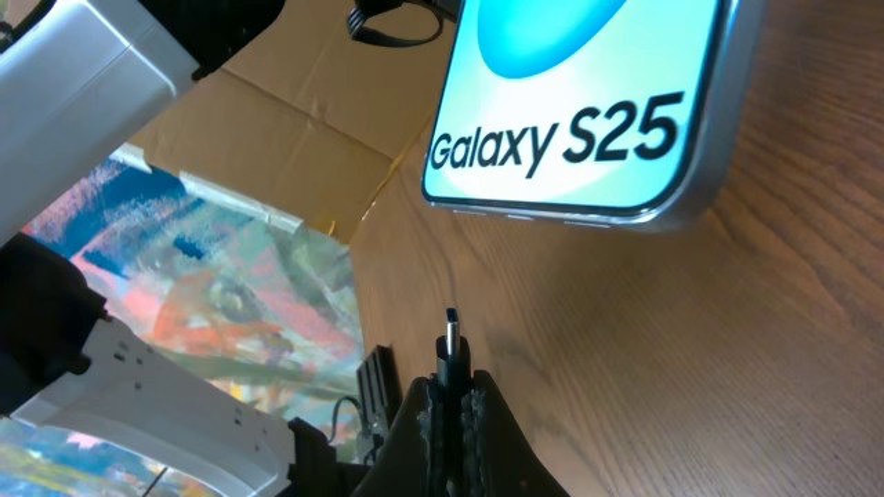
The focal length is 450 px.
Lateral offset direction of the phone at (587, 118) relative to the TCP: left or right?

That's right.

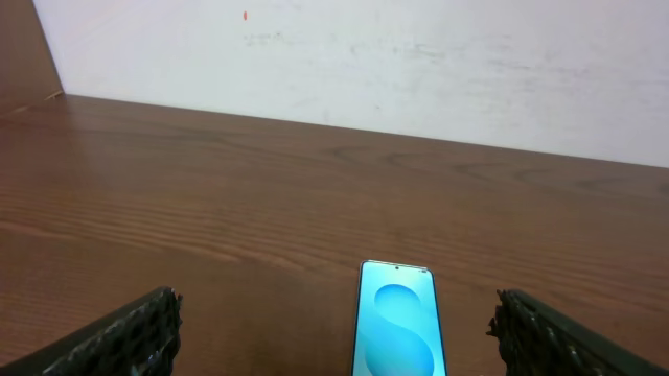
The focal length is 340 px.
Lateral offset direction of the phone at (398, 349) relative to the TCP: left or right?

That's right.

